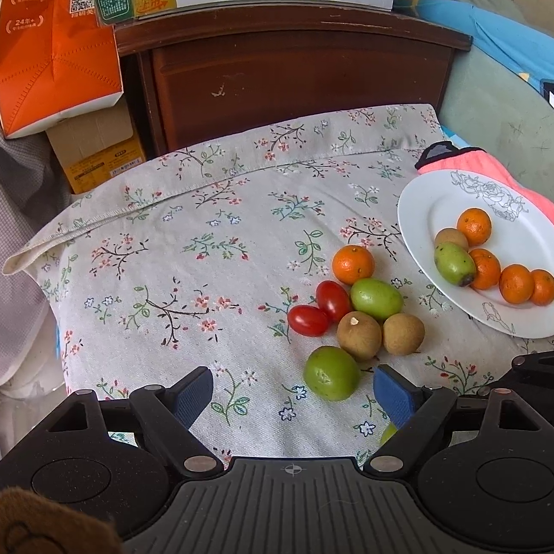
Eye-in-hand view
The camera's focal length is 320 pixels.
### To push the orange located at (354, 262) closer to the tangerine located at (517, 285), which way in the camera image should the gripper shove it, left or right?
right

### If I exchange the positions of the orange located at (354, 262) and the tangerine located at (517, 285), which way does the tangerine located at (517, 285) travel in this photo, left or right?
left

